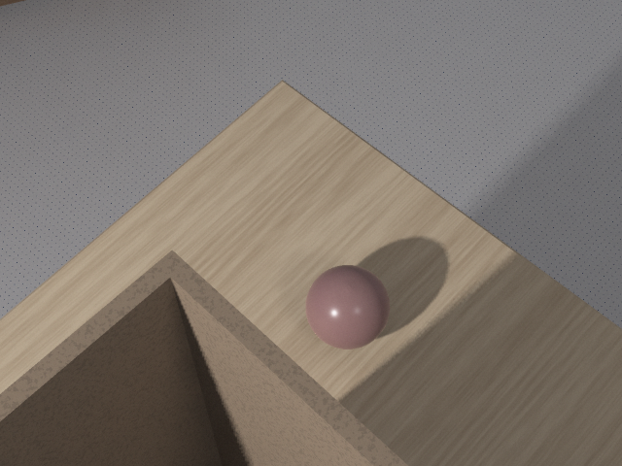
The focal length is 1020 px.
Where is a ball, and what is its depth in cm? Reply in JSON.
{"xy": [347, 307], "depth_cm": 46.3}
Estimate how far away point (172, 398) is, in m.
0.321
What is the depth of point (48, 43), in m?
1.653
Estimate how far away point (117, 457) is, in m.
0.317
